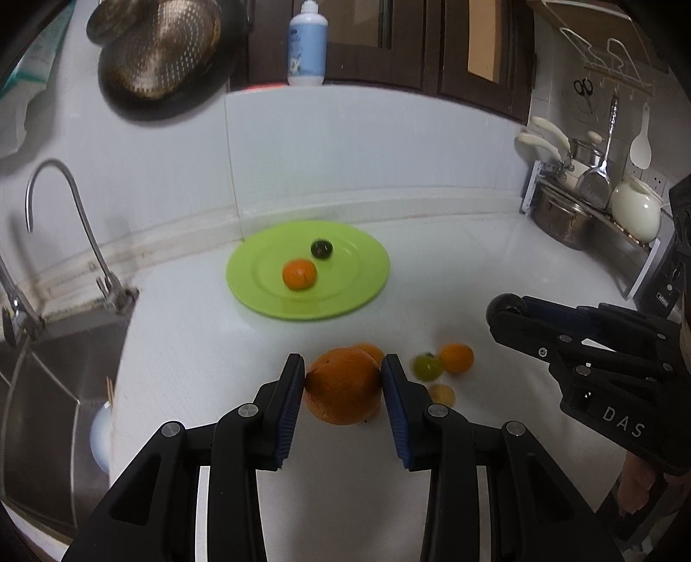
Depth to the point at (x=414, y=456), please. (in centimeters) Just the number.
6.5
Distance of the point at (x=374, y=68) from camera < 70 centimetres?
Yes
Estimate depth: the point at (x=198, y=332). (in centimeters) Just the number.
27.0
What's the depth to the point at (x=567, y=354)? (in centimeters) Just the number.
8.8
Taking 50 centimetres as the threshold, is the point at (x=544, y=364) beyond it from the camera?
No
Checking: how far is the point at (x=556, y=366) from the point at (x=198, y=332)? (in centimeters) Just the number.
31.9
Which is closer to the camera if you compare the point at (x=556, y=366) and the point at (x=522, y=390)?
point at (x=556, y=366)
